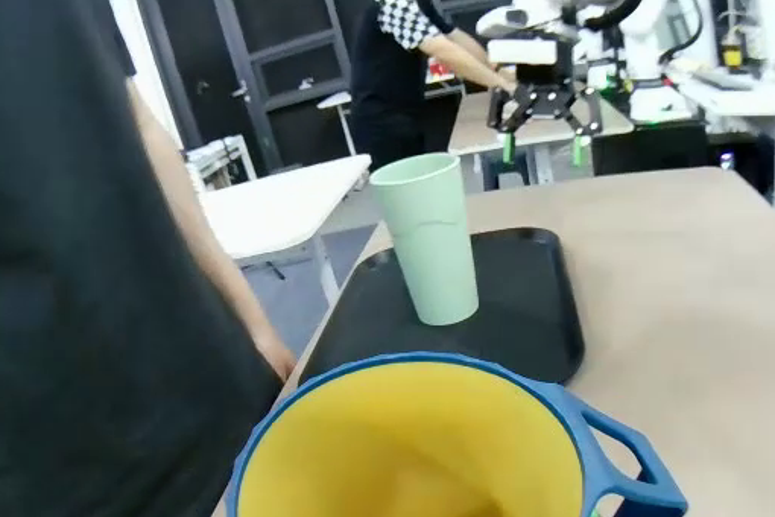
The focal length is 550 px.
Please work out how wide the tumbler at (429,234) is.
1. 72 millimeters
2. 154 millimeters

1

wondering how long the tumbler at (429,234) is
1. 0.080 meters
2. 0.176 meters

2

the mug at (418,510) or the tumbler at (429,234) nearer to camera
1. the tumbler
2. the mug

2

